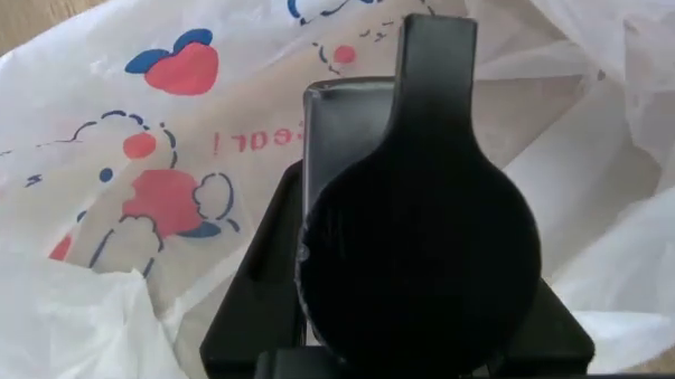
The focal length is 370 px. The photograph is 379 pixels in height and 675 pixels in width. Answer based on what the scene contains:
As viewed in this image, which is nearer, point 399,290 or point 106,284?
point 399,290

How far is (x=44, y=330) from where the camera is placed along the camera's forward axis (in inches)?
5.40

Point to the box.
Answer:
(339, 132)

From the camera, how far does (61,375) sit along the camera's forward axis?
0.445ft

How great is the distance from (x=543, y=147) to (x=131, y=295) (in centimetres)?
19.4

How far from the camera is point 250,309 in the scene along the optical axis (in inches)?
3.02

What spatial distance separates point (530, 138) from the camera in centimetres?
16.3

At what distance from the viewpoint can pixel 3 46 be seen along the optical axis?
21.5 centimetres

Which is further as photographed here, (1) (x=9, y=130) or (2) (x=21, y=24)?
(2) (x=21, y=24)

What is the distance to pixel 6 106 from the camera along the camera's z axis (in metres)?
0.114

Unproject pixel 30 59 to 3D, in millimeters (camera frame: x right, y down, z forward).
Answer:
(-94, -40, 109)

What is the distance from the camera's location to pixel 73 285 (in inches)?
5.85

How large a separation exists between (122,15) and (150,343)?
0.410ft

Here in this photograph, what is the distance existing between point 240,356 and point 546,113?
0.163 m

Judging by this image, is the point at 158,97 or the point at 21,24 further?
the point at 21,24

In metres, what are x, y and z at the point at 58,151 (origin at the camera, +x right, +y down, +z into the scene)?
(-0.108, -0.015, 0.139)

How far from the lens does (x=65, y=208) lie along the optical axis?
0.521 ft

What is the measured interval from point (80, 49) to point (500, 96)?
170mm
